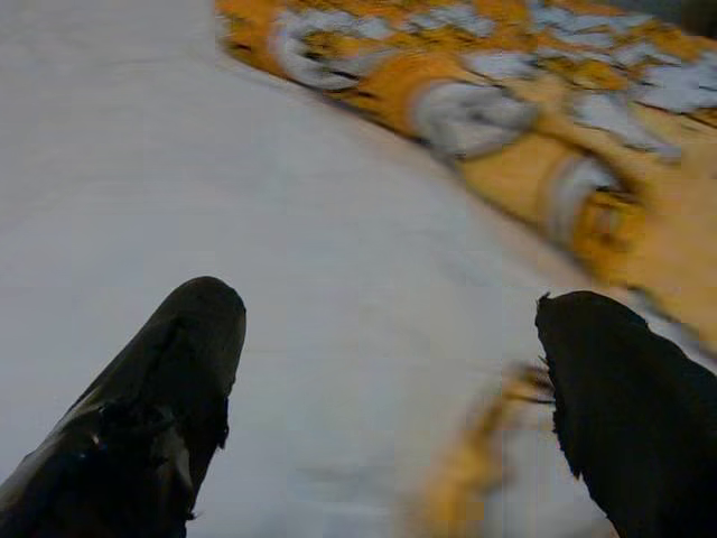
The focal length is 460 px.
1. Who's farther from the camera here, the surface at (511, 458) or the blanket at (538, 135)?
blanket at (538, 135)
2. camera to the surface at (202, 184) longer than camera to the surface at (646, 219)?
yes
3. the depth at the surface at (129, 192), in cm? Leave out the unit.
38.2
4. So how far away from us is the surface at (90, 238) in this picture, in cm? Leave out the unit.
33.8
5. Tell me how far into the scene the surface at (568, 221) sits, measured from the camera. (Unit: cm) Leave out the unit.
35.4
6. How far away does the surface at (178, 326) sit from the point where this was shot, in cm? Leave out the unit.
7.8
